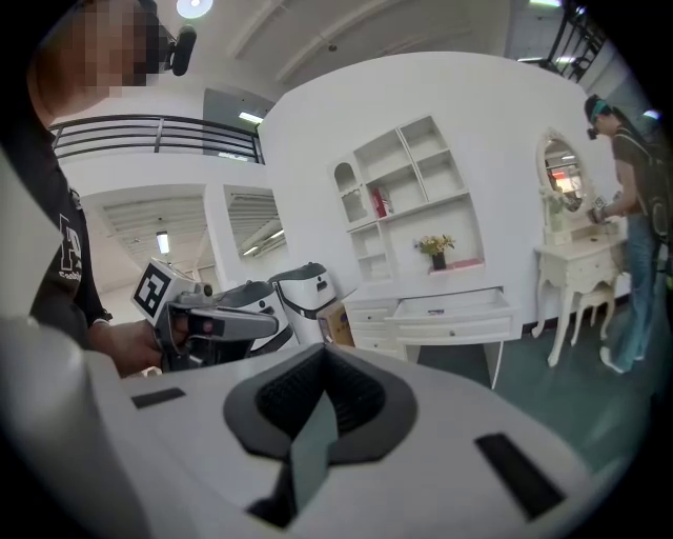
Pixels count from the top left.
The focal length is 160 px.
Query: Need depth of pixel <373, 271> from the camera.
Result: 1.57 m
Query: Need depth of pixel <353, 226> from the camera.
Result: 1.33 m
Query: Need depth of pixel <270, 238> from the camera.
Result: 4.76 m
Query: Need depth of pixel <334, 245> from the camera.
Result: 1.76 m
Query: Need depth of pixel <390, 254> from the camera.
Result: 1.30 m
Query: Need depth of pixel <468, 259> from the camera.
Result: 1.04 m
Query: Estimate the distance between the camera and pixel <302, 278>.
Result: 1.42 m
